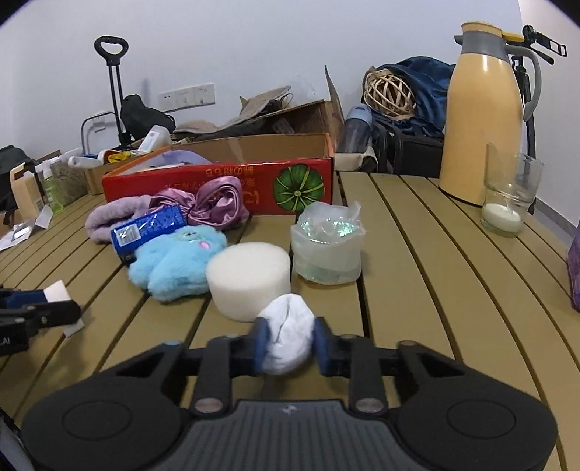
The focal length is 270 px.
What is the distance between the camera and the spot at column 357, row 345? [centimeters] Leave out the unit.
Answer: 9.1
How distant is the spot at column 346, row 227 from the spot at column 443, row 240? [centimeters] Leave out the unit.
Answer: 14.4
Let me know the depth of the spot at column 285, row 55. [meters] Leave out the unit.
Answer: 0.861
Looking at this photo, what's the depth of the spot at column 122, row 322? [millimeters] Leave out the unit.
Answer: 173
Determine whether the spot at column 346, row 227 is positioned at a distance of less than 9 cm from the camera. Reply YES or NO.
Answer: NO
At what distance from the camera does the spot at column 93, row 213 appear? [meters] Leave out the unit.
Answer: 0.277
